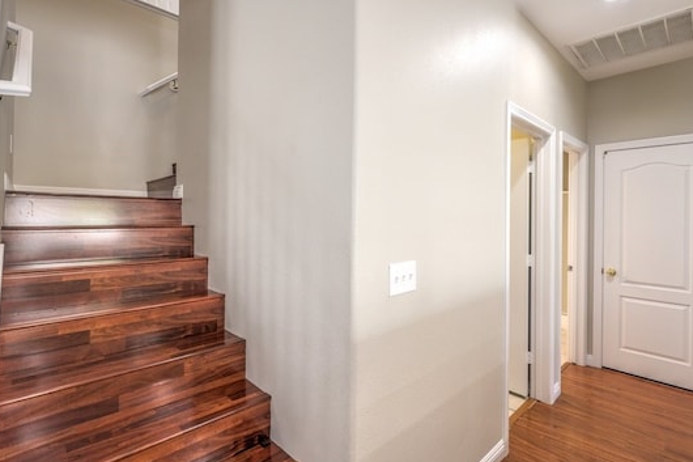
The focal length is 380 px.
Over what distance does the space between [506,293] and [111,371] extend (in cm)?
209

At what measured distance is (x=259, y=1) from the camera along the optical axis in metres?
1.83

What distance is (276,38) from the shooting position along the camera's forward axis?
1714 mm

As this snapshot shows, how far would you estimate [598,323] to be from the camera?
11.8 feet

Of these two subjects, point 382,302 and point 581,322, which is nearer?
point 382,302

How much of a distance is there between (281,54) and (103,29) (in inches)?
124

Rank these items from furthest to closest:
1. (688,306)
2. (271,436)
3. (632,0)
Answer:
(688,306), (632,0), (271,436)

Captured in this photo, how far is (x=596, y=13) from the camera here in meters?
2.46

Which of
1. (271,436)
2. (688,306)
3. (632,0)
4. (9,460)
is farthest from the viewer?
(688,306)

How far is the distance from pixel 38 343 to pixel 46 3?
3457 mm

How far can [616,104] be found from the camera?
3.45 metres

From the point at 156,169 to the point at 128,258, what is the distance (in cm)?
217

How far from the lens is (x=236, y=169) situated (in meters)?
2.04

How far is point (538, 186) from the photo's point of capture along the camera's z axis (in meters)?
2.86

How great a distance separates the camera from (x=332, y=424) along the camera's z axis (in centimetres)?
146

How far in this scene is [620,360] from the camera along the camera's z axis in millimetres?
3479

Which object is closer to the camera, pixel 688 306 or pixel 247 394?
pixel 247 394

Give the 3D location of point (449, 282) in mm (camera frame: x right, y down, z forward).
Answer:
(492, 244, 1823)

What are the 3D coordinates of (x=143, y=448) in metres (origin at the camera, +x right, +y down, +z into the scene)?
(-0.75, 0.80, 1.38)

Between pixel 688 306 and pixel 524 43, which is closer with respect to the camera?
pixel 524 43

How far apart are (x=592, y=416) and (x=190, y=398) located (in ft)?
8.98

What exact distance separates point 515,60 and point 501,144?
0.61 meters

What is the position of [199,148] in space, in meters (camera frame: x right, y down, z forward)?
(-0.97, -0.54, 2.44)
